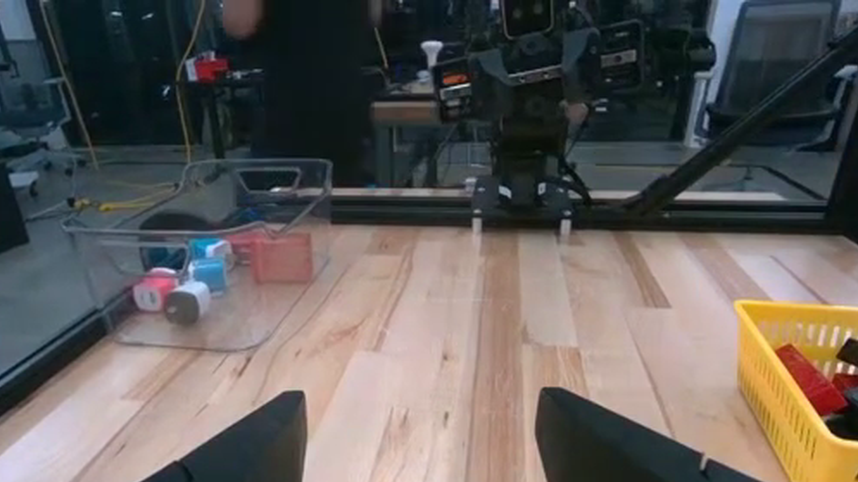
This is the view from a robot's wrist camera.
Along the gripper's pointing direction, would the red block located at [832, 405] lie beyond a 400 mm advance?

No.

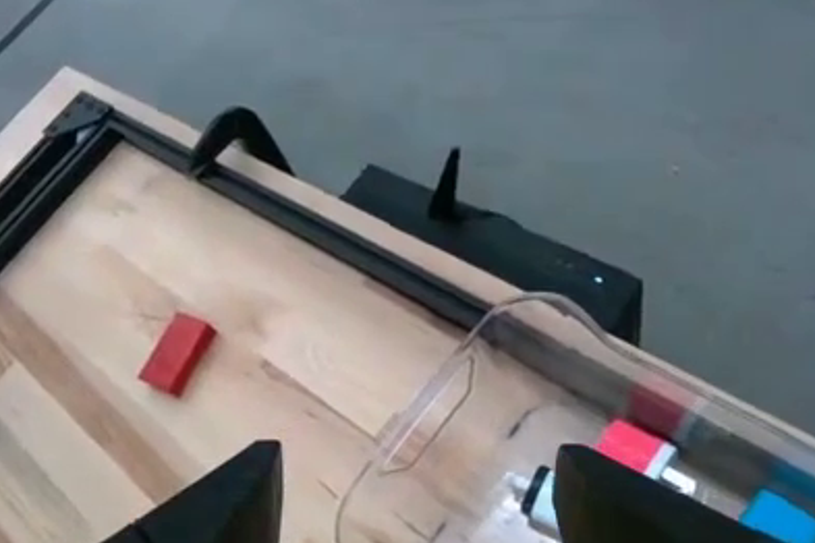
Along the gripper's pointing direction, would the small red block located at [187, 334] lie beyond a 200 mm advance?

Yes.

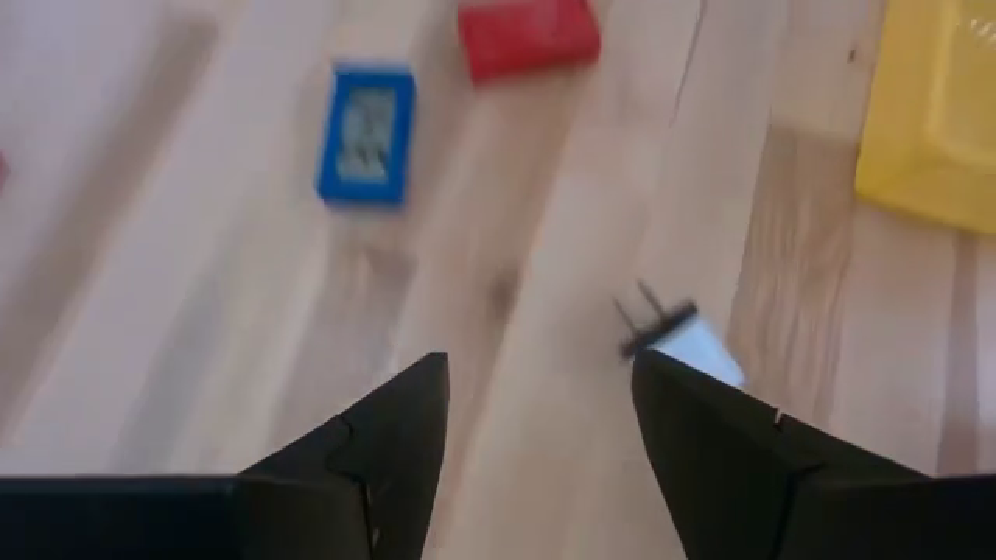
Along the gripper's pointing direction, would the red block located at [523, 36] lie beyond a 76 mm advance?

Yes.

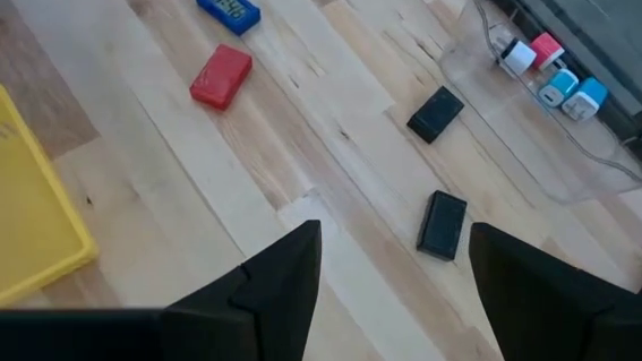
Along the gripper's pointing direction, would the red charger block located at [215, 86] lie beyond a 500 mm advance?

No.

